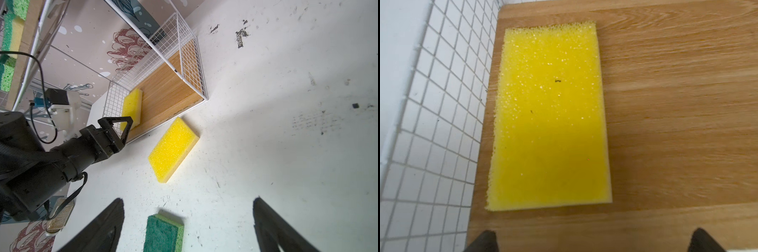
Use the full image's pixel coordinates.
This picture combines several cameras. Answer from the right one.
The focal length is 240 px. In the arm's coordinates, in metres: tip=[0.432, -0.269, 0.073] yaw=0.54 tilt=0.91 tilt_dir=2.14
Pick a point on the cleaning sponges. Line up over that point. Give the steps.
Cleaning sponges: pixel (549, 116)
Spot straight below the gripper: (591, 235)
Error right in the image ≈ -0.024 m
Error up in the image ≈ 0.062 m
Image right, in the arm's axes = (cos(yaw), sin(yaw)) = (cos(0.54), sin(0.54)) = (0.858, 0.514)
Image up, in the arm's axes = (-sin(yaw), cos(yaw)) = (-0.514, 0.858)
Move = error right × image right + error up × image up = -0.024 × (0.858, 0.514) + 0.062 × (-0.514, 0.858) = (-0.052, 0.041) m
Target = tip + move = (0.432, -0.269) + (-0.052, 0.041) = (0.380, -0.228) m
Length of the move = √((-0.052)² + 0.041²) = 0.066 m
Lined up before moving (within 0.02 m)? 0.066 ≥ 0.02, so no
